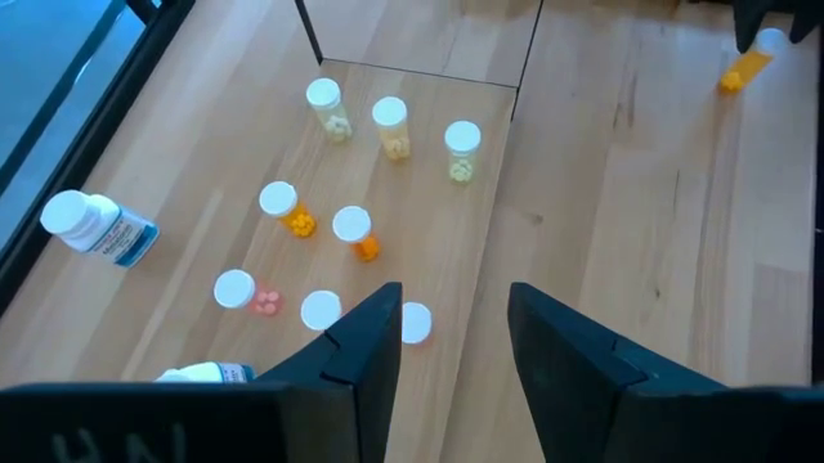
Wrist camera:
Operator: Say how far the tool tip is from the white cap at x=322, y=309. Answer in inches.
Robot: About 7.3 inches.
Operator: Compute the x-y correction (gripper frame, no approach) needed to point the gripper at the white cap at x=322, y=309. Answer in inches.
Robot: 2.9 inches to the left; 3.4 inches down.
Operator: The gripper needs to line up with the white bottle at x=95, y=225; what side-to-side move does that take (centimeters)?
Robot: 28.7 centimeters to the left.
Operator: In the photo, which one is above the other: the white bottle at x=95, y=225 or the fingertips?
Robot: The white bottle at x=95, y=225.
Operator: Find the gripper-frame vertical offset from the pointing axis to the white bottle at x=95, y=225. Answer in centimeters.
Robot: 5.8 centimeters down.
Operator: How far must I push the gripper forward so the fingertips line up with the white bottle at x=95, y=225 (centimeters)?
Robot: About 24.0 centimeters.
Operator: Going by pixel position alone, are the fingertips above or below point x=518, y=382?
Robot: Above.
